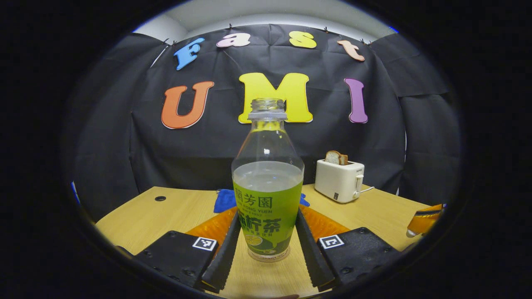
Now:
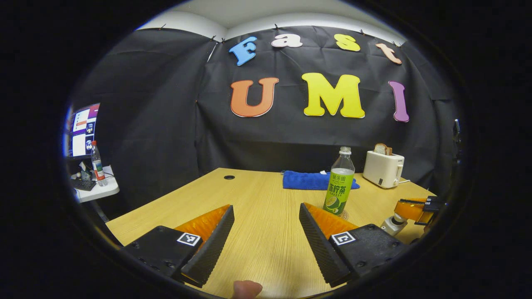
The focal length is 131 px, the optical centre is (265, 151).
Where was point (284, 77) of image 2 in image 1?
[220, 80]
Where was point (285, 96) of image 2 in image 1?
[219, 102]
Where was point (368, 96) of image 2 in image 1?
[318, 97]
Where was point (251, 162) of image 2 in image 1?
[184, 180]
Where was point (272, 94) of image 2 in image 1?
[204, 101]
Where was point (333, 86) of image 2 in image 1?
[275, 87]
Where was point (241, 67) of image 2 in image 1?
[179, 72]
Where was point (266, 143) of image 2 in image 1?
[195, 158]
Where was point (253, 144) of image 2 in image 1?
[183, 160]
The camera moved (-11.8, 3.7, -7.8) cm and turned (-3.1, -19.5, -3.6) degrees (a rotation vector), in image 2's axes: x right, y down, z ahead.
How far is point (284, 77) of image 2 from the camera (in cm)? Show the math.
Same point in image 1: (220, 80)
Lens distortion: too large to triangulate
Depth ≈ 63.3 cm
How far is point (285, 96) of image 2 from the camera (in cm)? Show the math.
Same point in image 1: (219, 102)
Lens distortion: too large to triangulate
Depth ≈ 63.3 cm
